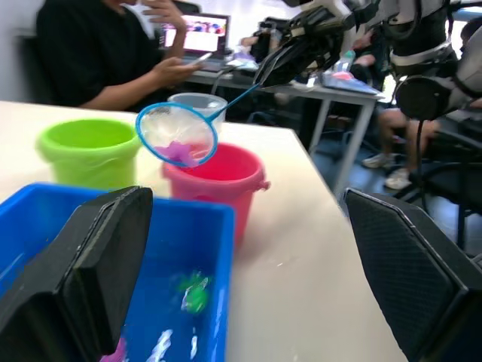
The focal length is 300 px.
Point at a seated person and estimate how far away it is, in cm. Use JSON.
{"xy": [105, 53], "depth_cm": 89.5}
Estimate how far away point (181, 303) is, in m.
0.26
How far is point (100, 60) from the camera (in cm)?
90.6
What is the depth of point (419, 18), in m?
0.34
